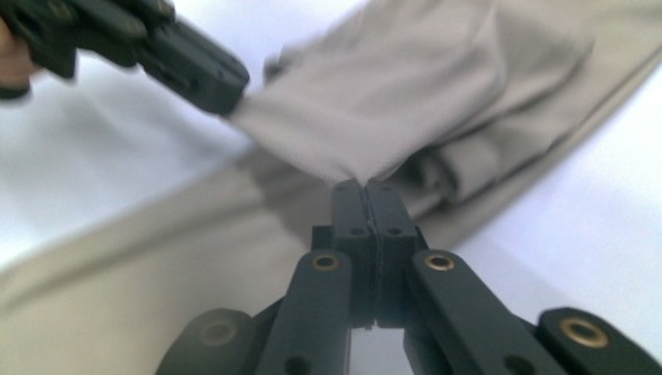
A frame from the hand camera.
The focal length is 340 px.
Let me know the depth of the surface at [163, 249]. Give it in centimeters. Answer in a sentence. The camera is separated from the surface at [163, 249] by 16.1 centimeters.
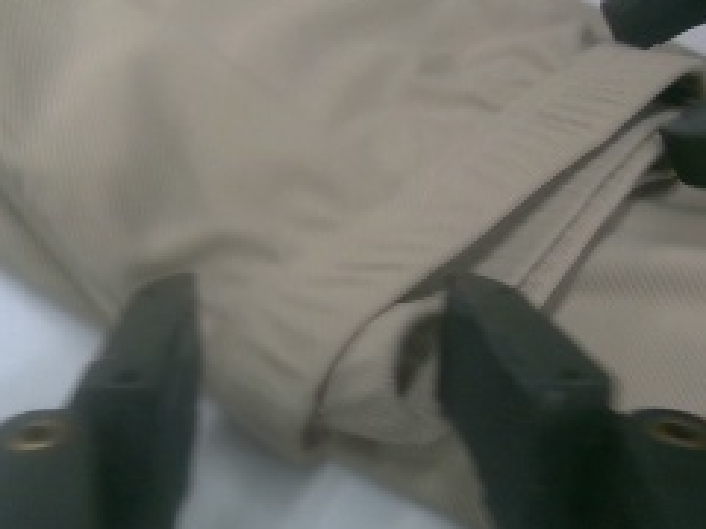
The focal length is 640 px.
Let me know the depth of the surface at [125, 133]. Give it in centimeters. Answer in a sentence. The camera is separated from the surface at [125, 133] by 12.5 centimeters.
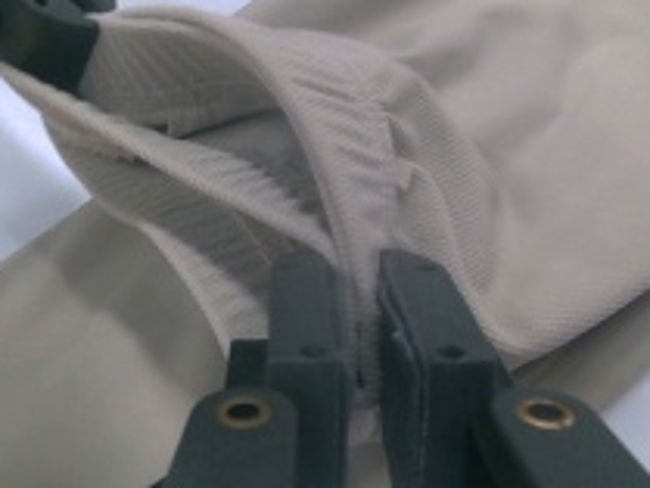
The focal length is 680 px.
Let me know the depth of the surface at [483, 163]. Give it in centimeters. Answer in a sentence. The camera is separated from the surface at [483, 163] by 18.1 centimeters.
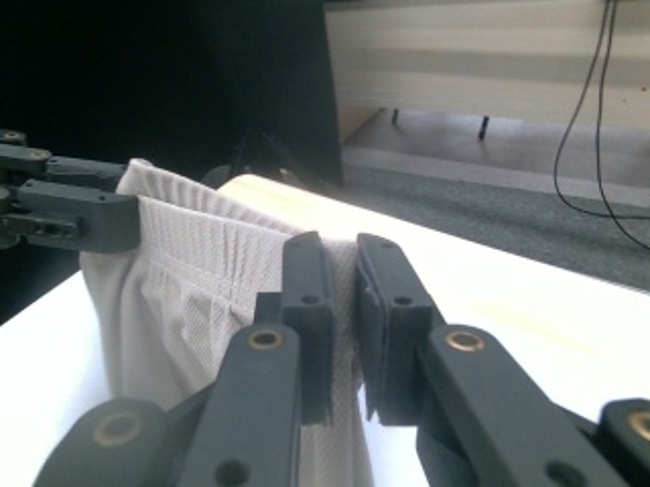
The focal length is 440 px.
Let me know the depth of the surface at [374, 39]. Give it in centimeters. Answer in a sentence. The camera is separated from the surface at [374, 39] by 146.8 centimeters.
